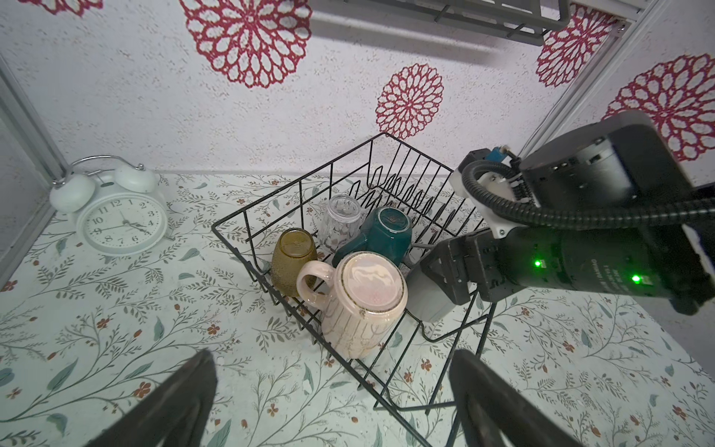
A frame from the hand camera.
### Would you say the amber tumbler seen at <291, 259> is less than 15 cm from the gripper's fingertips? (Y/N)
N

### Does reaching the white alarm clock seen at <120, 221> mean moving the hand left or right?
left

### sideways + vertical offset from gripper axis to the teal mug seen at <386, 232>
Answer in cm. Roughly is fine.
To line the gripper up with the teal mug seen at <386, 232> in its own frame, it should move 6 cm to the right and 8 cm down.

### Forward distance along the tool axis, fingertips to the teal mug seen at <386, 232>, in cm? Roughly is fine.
23 cm along the approach axis.

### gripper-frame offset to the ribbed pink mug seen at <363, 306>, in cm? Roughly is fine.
In the end effector's own frame, reaching the ribbed pink mug seen at <363, 306> takes a move of 2 cm to the right, 10 cm down and 13 cm forward.

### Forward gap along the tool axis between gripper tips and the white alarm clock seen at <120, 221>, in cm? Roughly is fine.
Approx. 24 cm.

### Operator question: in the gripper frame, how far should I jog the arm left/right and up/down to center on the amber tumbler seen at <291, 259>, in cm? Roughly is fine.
To line the gripper up with the amber tumbler seen at <291, 259> in its own frame, it should move 6 cm to the left and 10 cm down.

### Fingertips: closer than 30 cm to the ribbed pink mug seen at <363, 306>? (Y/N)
Y

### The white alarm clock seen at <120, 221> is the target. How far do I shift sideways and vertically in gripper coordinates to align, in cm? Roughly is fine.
Move 30 cm to the left and 7 cm down.

